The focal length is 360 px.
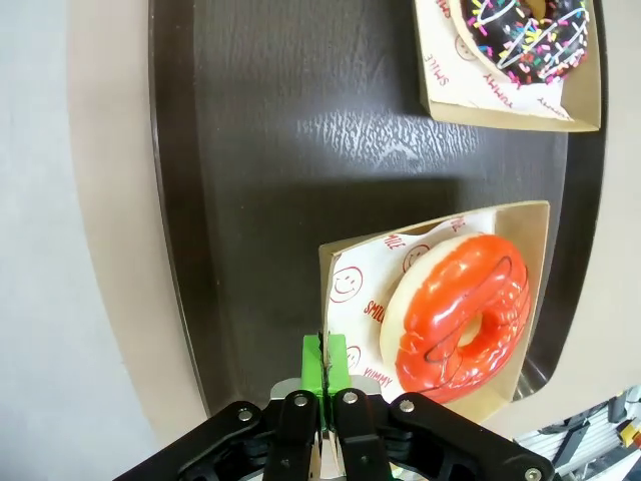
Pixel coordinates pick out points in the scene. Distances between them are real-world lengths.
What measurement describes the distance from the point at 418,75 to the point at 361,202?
84 mm

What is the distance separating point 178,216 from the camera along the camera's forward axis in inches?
7.53

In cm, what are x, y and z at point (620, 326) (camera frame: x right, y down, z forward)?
(32.8, 8.8, 29.1)

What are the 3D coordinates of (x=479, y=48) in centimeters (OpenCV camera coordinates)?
(8.5, -10.5, 16.1)

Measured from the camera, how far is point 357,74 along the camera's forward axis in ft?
0.616

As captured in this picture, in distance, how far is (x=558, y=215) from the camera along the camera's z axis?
0.761 ft

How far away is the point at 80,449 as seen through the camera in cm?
29.0

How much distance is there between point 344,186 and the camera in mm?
210

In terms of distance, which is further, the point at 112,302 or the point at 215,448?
the point at 112,302

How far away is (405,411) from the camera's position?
0.307 ft

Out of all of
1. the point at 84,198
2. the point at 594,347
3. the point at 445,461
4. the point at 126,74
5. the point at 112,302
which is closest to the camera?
the point at 445,461

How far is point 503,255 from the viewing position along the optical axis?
6.33 inches

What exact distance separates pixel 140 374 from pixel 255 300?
121 millimetres

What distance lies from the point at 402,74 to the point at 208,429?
7.72 inches

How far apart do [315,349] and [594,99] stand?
226 mm

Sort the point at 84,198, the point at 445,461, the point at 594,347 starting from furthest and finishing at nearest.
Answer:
the point at 594,347
the point at 84,198
the point at 445,461

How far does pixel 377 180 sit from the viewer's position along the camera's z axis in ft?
0.690

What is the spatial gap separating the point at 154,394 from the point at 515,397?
305 mm

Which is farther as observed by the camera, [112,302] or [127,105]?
[112,302]

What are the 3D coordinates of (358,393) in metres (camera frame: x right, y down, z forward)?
(0.011, 0.044, 0.102)

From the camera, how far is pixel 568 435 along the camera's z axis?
59.4 cm

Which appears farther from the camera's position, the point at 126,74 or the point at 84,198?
the point at 84,198

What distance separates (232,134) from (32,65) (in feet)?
0.512
